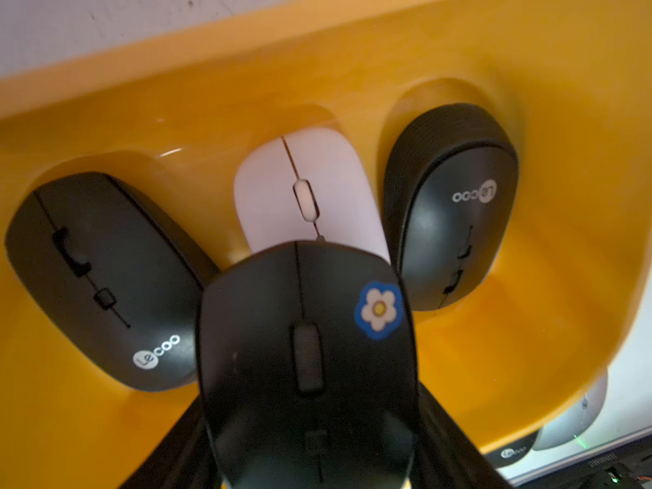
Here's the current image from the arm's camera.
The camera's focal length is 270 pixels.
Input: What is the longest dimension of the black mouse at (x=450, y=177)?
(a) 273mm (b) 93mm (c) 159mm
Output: b
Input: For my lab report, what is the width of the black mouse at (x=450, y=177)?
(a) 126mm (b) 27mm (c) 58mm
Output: c
